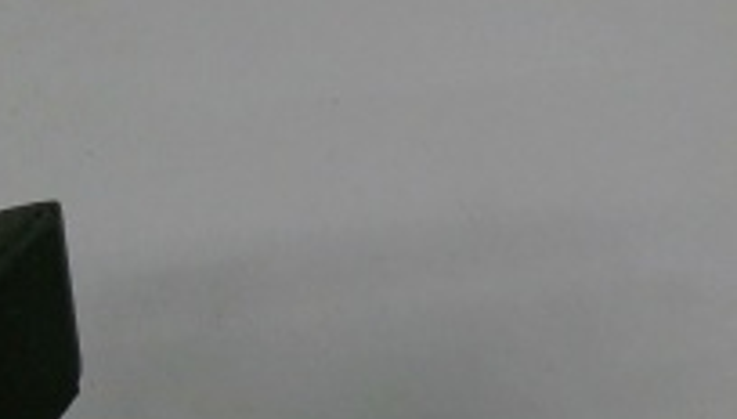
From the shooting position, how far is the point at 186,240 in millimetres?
148

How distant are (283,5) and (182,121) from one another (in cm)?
4.2

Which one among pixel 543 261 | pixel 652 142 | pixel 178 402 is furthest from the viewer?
pixel 652 142

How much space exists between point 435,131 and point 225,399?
0.073m

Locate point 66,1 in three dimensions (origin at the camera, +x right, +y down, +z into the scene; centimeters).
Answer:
(-6.7, -4.6, 17.8)

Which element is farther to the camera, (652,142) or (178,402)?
(652,142)

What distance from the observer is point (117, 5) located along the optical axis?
179 millimetres

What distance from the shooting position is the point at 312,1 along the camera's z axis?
0.617ft

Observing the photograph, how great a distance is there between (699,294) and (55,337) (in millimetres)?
123

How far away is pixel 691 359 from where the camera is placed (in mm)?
148

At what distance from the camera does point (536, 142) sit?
17.3 centimetres

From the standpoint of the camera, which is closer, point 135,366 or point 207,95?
point 135,366

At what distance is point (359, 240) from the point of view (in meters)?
0.153

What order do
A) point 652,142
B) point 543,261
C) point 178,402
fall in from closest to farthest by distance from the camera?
point 178,402 < point 543,261 < point 652,142

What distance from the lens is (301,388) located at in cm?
13.5

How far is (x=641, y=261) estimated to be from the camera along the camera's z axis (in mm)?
159

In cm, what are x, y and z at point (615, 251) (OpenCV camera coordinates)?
(5.1, 0.9, 15.9)

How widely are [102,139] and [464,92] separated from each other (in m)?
0.078

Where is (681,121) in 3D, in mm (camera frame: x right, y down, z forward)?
(73, -21, 183)

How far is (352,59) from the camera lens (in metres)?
0.179

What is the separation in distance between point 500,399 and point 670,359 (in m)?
0.036

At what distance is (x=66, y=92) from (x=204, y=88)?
28mm

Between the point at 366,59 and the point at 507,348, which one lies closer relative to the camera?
the point at 507,348
